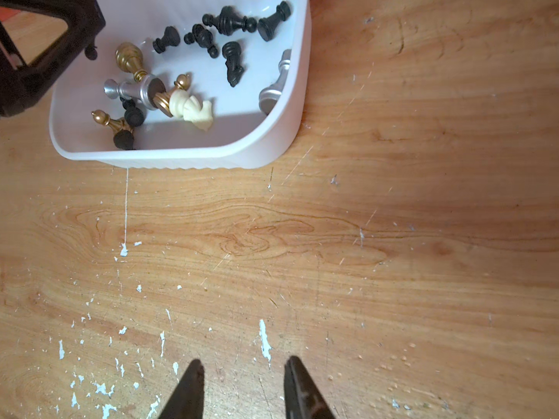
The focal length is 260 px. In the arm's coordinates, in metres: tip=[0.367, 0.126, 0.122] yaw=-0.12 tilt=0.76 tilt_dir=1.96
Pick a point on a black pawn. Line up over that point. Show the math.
Black pawn: at (170, 39)
Going straight down, the gripper lands at: (308, 324)
Error right in the picture ≈ -0.129 m
Error up in the picture ≈ 0.260 m
Picture right, in the arm's axes = (cos(yaw), sin(yaw)) = (cos(-0.12), sin(-0.12)) = (0.993, -0.120)
Picture up, in the arm's axes = (-sin(yaw), cos(yaw)) = (0.120, 0.993)
Move = error right × picture right + error up × picture up = -0.129 × (0.993, -0.120) + 0.260 × (0.120, 0.993) = (-0.097, 0.274) m
New position = tip + move = (0.367, 0.126) + (-0.097, 0.274) = (0.270, 0.400) m
Distance to move = √((-0.097)² + 0.274²) = 0.291 m
Lined up before the move (within 0.02 m)? 0.291 ≥ 0.02, so no
